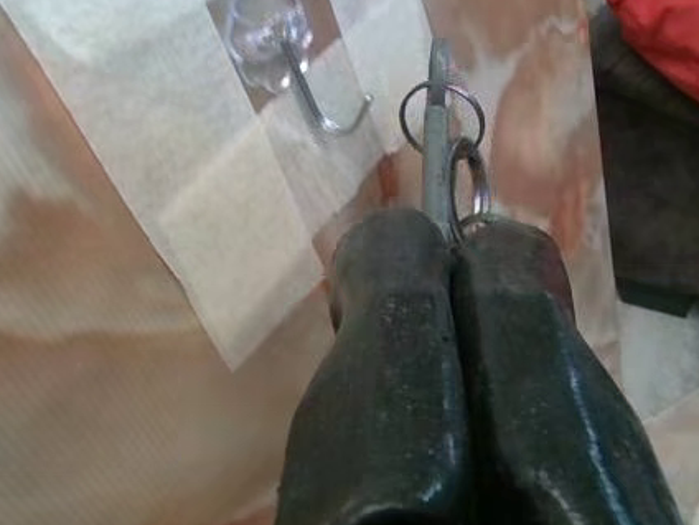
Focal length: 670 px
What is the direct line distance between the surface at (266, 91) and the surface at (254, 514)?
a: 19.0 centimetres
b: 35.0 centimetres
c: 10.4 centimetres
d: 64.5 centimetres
c
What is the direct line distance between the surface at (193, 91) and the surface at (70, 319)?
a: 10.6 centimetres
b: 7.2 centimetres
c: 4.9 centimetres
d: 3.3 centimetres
c
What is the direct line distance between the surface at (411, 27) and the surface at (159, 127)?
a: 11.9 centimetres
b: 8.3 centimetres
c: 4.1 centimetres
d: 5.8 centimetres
b
